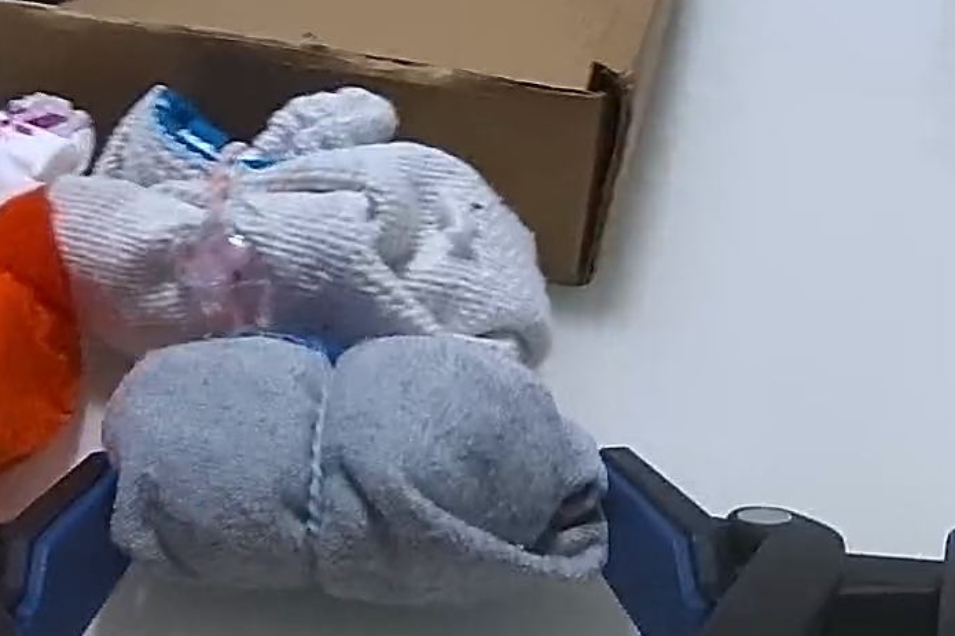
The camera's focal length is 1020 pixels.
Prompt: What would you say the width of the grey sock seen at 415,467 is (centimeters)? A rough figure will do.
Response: Approximately 3 cm.

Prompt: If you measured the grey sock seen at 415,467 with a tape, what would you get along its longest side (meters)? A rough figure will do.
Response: Approximately 0.06 m.

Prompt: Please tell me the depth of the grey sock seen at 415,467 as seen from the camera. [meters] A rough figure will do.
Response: Approximately 0.12 m.

